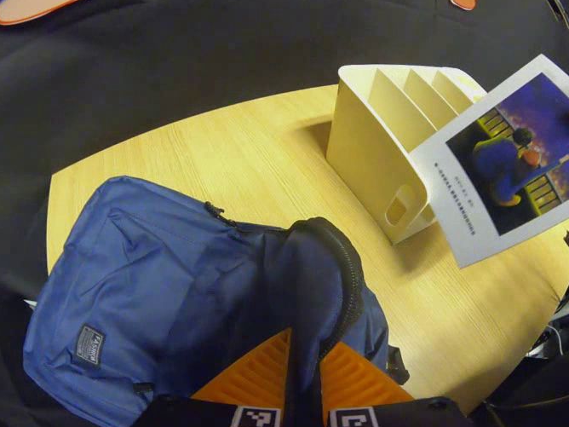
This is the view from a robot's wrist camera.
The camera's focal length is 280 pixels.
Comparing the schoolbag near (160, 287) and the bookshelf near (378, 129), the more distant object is the bookshelf.
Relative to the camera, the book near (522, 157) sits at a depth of 19.7 centimetres.
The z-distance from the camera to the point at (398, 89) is 36.6 centimetres.
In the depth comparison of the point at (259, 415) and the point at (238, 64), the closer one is the point at (259, 415).
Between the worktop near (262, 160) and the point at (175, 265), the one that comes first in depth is the point at (175, 265).
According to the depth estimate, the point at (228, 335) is 25.8 centimetres from the camera.
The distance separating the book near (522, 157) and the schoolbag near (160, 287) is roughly 42.2 centimetres.
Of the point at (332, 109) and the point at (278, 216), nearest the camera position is the point at (278, 216).
